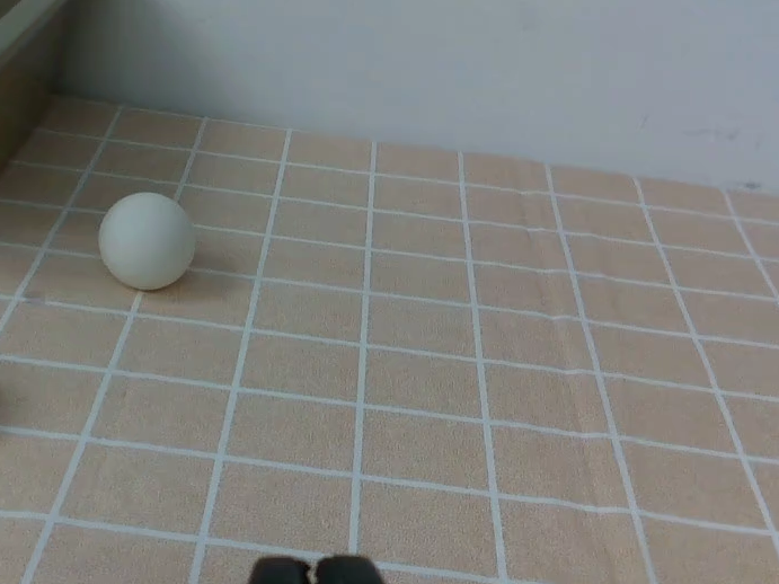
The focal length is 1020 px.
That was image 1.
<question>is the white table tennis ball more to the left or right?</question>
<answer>left</answer>
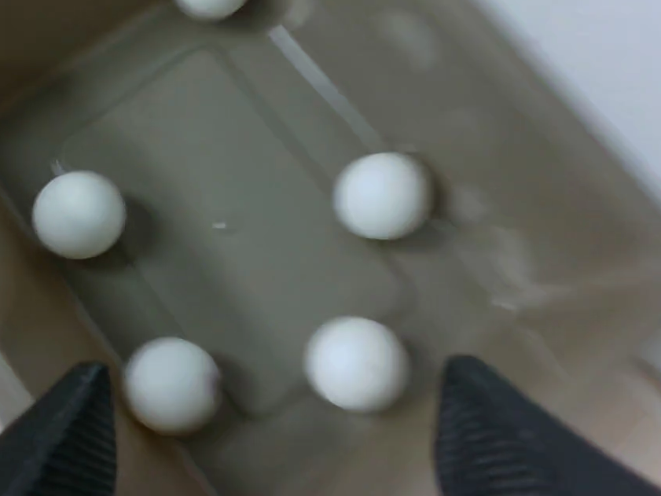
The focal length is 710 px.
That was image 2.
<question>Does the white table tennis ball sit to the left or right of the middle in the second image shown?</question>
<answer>left</answer>
